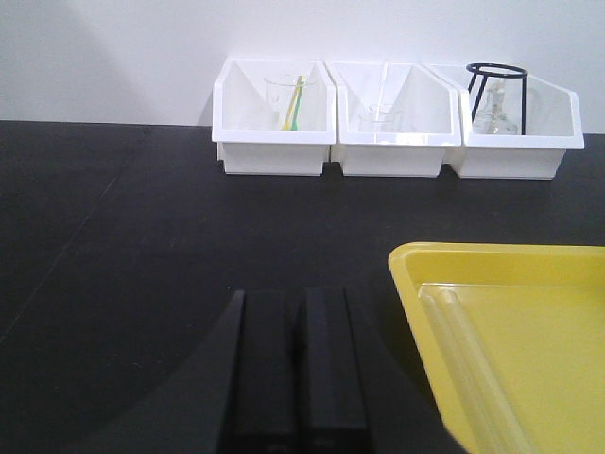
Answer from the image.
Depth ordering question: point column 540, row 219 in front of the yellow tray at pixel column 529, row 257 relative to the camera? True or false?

False

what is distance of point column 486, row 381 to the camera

Depth: 32.2cm.

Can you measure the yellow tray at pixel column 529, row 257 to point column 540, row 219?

About 15.3cm, straight-line.

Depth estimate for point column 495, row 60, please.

Depth: 77.5cm.

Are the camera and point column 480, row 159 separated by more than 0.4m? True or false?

True

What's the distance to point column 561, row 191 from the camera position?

It's roughly 60.9cm from the lens.

